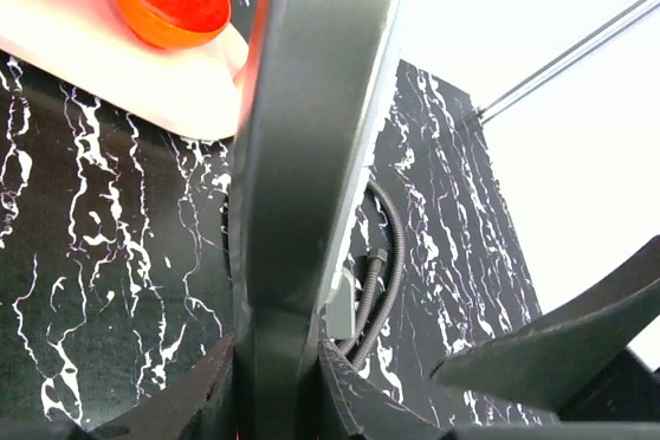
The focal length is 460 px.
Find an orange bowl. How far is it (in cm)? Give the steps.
Location: (169, 24)
Edge pixels: (128, 24), (227, 24)
Apparent span = 227 - 128 = 99 px
Real span ≈ 8.7 cm
Distance = focal length * real span / apparent span = 460 * 8.7 / 99 = 40.4 cm
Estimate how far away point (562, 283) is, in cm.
79.5
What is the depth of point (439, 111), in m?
0.790
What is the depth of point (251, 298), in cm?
9.2
